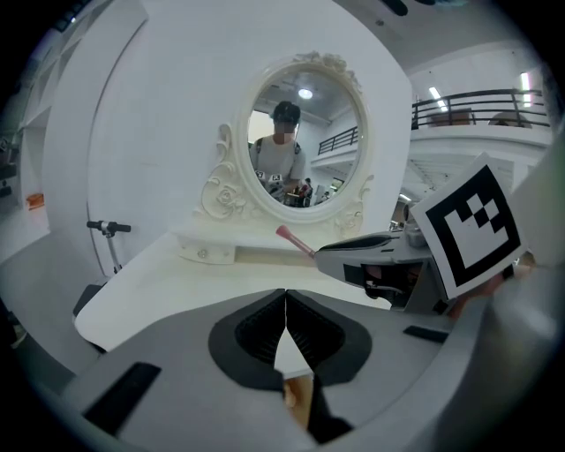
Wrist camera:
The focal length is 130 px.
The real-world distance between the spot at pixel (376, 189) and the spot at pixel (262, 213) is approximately 53.4 cm.
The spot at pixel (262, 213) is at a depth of 45.7 cm.
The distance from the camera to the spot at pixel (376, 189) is 54.5 cm.
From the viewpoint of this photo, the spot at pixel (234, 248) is 36.4 cm away.
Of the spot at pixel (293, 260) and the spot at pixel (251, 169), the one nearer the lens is the spot at pixel (251, 169).
